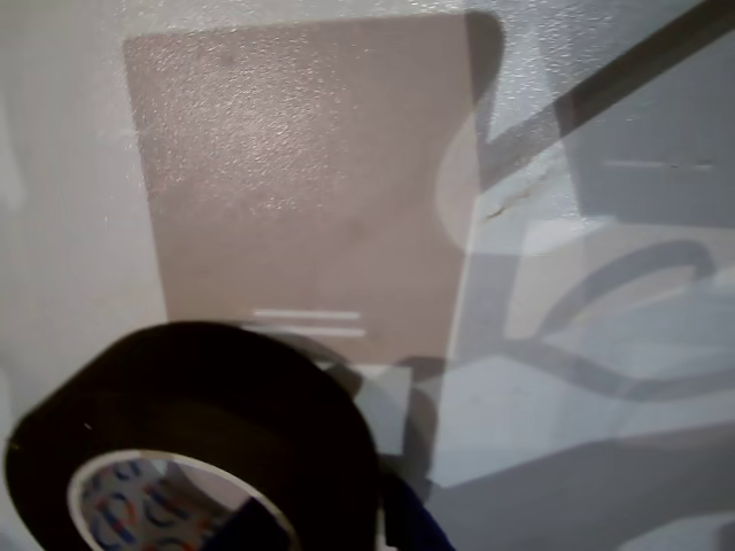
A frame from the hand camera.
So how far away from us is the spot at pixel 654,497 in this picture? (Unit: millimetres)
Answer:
The camera is 120 millimetres from the spot at pixel 654,497.
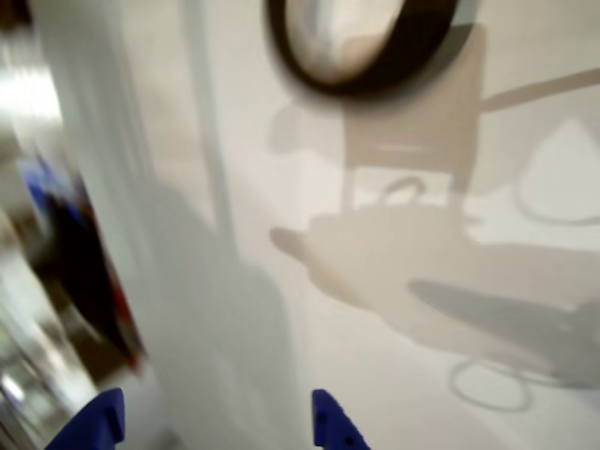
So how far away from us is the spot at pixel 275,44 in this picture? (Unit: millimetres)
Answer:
The camera is 139 millimetres from the spot at pixel 275,44.
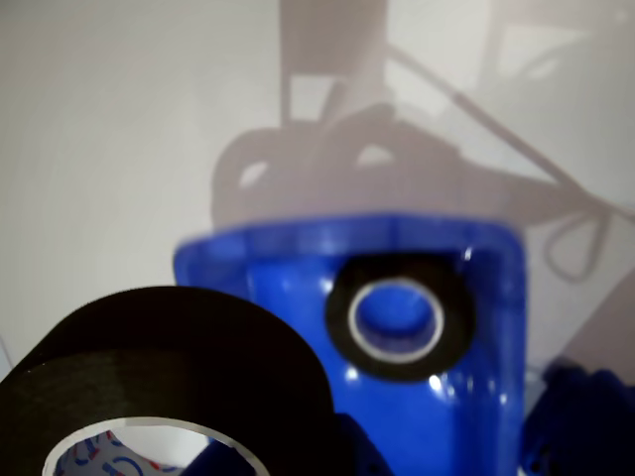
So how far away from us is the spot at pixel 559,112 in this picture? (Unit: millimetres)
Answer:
The camera is 140 millimetres from the spot at pixel 559,112.
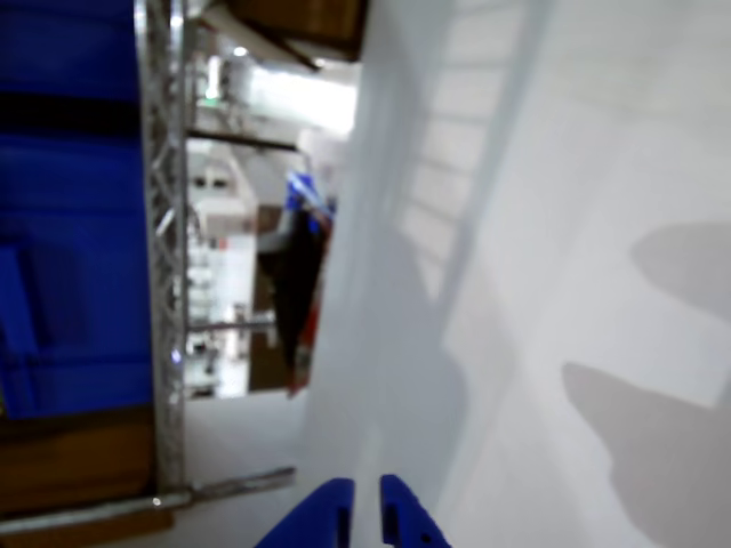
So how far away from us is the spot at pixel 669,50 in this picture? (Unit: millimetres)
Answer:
The camera is 98 millimetres from the spot at pixel 669,50.
